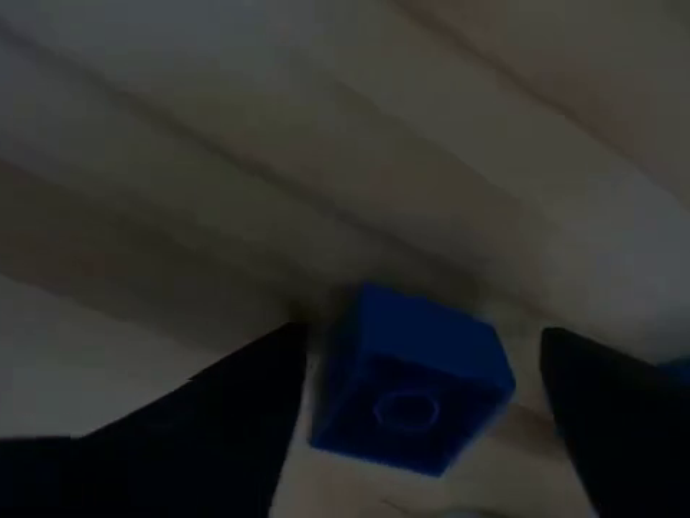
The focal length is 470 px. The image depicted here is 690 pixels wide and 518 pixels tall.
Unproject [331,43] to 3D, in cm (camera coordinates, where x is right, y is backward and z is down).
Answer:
(-0.2, -7.8, -3.6)

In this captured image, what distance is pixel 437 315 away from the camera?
0.101m

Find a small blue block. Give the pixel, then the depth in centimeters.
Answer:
[410,377], 9.0 centimeters

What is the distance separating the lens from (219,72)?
0.081 m

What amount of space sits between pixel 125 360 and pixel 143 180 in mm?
50

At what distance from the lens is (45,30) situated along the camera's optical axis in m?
0.079

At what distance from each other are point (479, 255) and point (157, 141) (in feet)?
0.221

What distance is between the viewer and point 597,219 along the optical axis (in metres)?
0.093

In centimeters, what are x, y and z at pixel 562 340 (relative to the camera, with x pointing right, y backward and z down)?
(4.5, -9.3, 1.7)

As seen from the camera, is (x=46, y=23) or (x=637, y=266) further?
(x=637, y=266)

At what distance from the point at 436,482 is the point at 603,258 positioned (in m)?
0.089

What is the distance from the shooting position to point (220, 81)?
82mm

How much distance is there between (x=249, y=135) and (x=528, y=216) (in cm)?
5.7

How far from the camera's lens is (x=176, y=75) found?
0.082 m

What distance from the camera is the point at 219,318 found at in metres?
0.111

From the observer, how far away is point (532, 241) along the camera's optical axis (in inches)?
3.81

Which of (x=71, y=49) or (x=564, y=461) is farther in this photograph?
(x=564, y=461)

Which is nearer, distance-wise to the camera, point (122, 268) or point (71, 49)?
point (71, 49)
